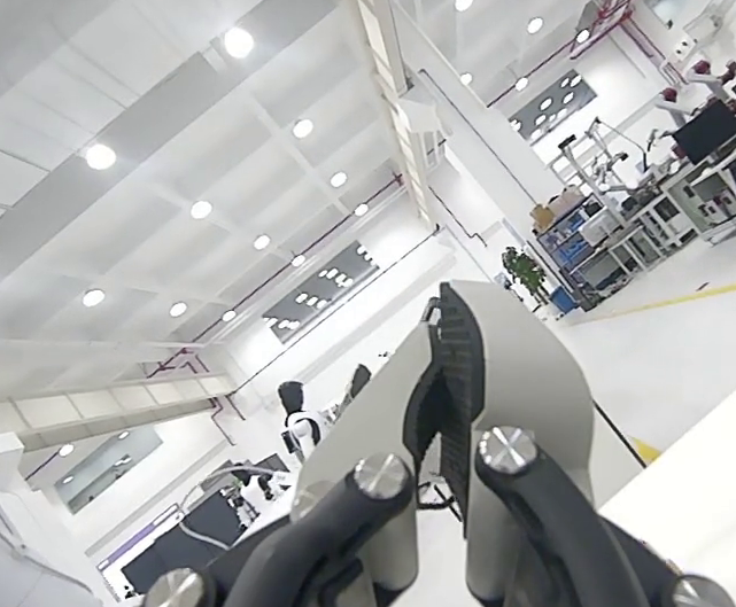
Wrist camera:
Question: Please report the distance between the lens and the point at column 12, row 106. Measure in centimetres.
Answer: 326 centimetres

Question: From the camera, how far is the point at column 77, row 28? Measure in centimetres.
Answer: 314 centimetres

Question: Can you measure the point at column 706, row 186 to the point at column 326, row 107? Measure in centimetres.
Answer: 341 centimetres

Question: Length of the straight line joining the point at column 517, row 76 and the point at column 12, row 106? Measure in centimetres.
Answer: 505 centimetres

Question: Tell me which of the point at column 193, row 275 and the point at column 706, row 186 is more distant from the lens.
Answer: the point at column 193, row 275

